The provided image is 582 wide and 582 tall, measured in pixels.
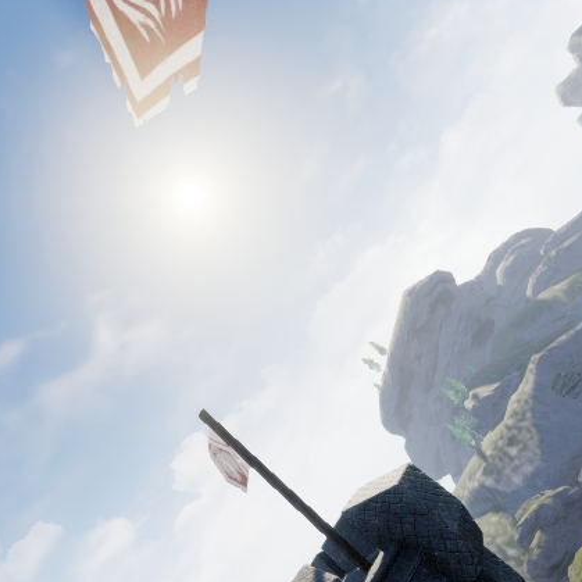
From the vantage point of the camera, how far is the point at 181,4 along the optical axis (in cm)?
288

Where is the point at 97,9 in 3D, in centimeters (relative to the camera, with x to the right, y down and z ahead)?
(-156, -227, 338)

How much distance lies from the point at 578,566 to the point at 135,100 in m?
84.8

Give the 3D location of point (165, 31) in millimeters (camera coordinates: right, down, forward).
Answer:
(-909, -1862, 3053)

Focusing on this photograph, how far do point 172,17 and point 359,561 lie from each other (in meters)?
9.69

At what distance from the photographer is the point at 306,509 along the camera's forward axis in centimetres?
958

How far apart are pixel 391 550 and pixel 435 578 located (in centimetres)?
80

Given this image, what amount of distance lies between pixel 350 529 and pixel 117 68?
1072 centimetres

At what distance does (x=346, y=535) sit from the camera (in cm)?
1122

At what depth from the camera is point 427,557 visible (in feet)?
26.9

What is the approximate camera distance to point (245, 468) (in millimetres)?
10855

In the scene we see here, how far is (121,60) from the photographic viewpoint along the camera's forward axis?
11.4ft

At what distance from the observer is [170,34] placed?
304 centimetres

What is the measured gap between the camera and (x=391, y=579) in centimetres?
799

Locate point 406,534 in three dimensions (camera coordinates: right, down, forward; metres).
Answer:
(2.01, 4.35, 8.34)

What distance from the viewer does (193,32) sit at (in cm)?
291
